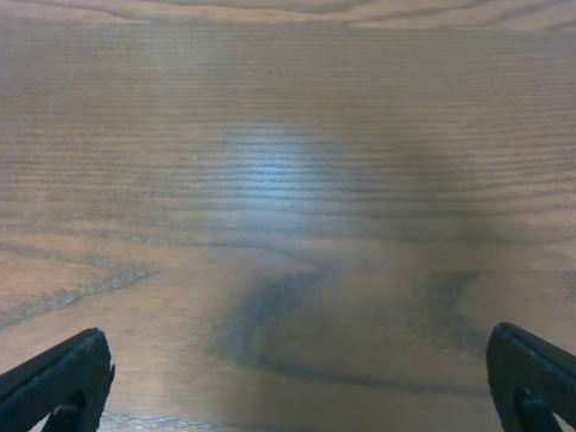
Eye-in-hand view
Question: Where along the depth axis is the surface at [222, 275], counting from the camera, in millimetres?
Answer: 186 mm

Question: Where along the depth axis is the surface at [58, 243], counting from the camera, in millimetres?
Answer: 191 mm

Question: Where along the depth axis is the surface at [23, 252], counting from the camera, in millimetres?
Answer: 188 mm

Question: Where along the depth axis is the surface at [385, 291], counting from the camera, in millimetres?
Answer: 185 mm

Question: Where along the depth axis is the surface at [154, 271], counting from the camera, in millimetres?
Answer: 186 mm

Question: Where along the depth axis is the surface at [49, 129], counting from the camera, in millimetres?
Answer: 222 mm

